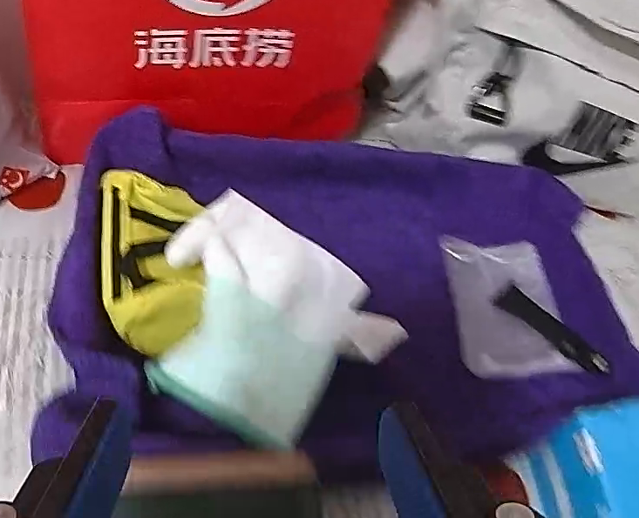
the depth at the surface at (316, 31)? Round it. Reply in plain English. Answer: That's 32 centimetres.
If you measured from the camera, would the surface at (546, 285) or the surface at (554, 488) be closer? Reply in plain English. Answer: the surface at (554, 488)
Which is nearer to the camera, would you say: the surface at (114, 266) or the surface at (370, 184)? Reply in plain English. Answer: That's the surface at (114, 266).
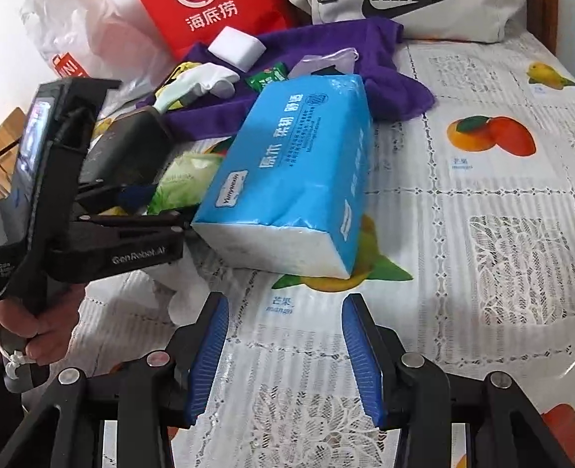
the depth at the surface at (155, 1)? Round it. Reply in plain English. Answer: That's 38 centimetres.
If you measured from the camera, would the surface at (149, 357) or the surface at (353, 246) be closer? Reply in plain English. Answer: the surface at (149, 357)
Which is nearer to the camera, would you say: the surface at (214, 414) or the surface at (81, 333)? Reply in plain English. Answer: That's the surface at (214, 414).
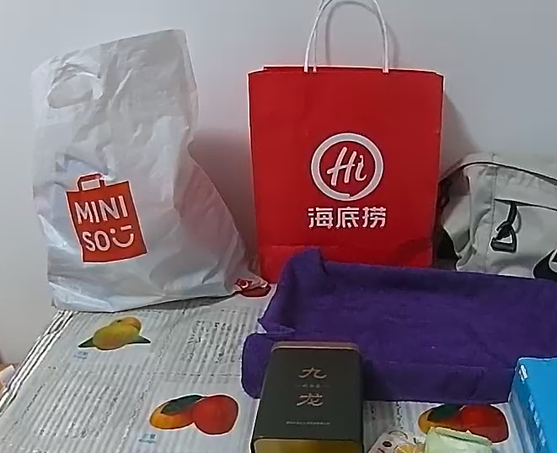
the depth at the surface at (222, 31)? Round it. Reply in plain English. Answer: That's 69 centimetres.
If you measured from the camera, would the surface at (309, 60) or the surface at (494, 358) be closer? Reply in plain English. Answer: the surface at (494, 358)
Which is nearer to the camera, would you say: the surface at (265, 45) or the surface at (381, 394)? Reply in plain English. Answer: That's the surface at (381, 394).
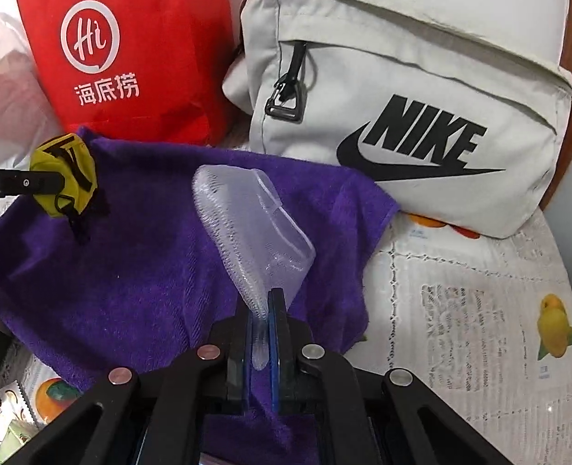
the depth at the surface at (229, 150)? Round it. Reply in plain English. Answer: That's 24 centimetres.
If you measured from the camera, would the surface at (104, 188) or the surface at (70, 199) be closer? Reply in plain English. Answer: the surface at (70, 199)
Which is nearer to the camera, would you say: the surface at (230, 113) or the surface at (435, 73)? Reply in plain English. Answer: That's the surface at (435, 73).
